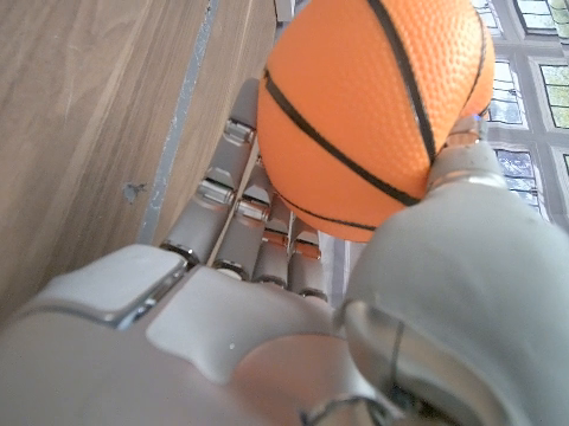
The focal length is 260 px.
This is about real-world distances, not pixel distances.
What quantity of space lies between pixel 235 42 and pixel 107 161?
0.33m

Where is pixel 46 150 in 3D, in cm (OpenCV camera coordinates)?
(-13.4, -3.2, 15.7)

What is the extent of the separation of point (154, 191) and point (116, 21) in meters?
0.12

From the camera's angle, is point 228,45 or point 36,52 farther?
point 228,45

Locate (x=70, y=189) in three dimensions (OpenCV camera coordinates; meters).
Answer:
(-0.132, -0.013, 0.170)

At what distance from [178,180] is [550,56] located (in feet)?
2.85

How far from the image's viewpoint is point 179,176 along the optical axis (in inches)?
11.38

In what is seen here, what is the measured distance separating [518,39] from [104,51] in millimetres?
874

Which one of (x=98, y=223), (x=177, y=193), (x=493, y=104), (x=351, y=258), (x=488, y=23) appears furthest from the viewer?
(x=488, y=23)

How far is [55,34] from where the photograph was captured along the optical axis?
0.527ft

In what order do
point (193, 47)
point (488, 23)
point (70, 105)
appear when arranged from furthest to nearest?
point (488, 23), point (193, 47), point (70, 105)

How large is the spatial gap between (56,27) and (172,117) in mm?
116

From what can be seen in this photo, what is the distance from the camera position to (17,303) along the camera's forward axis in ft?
0.47

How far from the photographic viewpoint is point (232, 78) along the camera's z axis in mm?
435

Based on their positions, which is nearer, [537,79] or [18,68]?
[18,68]

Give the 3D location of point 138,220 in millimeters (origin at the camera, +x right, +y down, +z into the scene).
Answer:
(-123, 6, 229)

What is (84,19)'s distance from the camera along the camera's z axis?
17.9 cm

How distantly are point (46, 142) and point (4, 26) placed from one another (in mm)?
51

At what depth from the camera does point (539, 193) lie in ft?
1.57

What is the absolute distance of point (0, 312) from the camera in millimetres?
136

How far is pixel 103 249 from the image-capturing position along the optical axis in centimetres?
19.6

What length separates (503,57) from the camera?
61.3 centimetres

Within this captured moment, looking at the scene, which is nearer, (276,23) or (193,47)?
(193,47)
